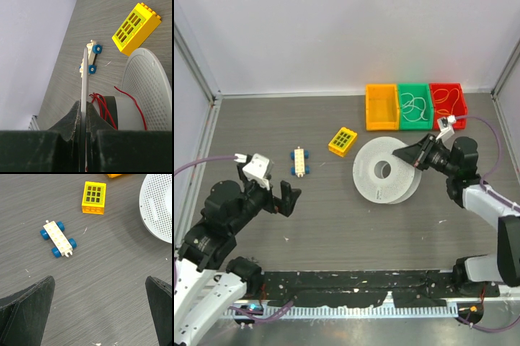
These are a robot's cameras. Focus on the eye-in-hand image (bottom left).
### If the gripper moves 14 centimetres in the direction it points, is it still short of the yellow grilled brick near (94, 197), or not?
Yes

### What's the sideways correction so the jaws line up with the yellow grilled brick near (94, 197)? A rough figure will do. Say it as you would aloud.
Left three centimetres

